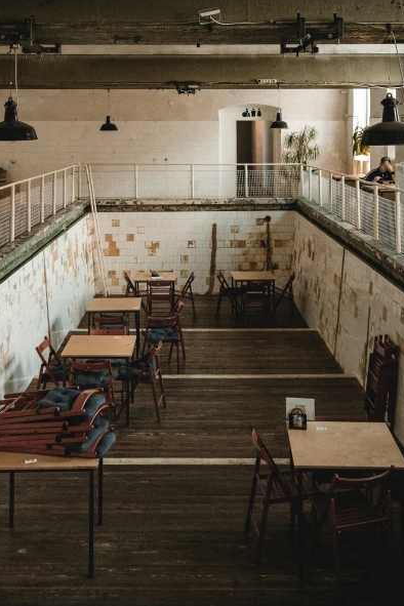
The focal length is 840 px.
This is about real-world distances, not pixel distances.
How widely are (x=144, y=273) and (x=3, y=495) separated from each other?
25.5 ft

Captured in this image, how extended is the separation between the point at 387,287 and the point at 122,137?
13.2 m

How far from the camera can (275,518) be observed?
6219 millimetres

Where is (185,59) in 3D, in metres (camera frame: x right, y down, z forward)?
(-0.27, -3.88, 13.47)

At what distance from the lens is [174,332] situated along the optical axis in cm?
1071

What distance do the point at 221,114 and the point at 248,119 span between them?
725mm

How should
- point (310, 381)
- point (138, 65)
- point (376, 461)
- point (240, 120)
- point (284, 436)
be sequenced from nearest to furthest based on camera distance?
point (376, 461), point (284, 436), point (310, 381), point (138, 65), point (240, 120)

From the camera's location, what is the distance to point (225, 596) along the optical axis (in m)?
5.08

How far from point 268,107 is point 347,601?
1713cm

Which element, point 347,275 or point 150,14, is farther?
point 347,275

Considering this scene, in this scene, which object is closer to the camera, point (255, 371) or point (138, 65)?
point (255, 371)

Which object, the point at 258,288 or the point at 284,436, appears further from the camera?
the point at 258,288

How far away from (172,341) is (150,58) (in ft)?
16.9

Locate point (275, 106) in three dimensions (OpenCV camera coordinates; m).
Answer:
(1.79, -4.81, 20.63)

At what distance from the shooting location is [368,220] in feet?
33.3

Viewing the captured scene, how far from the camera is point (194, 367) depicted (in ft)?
36.0

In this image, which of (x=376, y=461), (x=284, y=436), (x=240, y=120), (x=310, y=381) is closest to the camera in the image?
(x=376, y=461)

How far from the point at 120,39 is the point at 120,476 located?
3566mm

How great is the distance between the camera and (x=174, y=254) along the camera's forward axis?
17234mm

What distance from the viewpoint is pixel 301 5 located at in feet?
19.7

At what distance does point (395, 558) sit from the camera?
529cm

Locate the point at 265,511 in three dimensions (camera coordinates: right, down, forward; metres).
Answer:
(0.41, 1.35, 5.39)

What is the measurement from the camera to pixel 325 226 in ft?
41.5
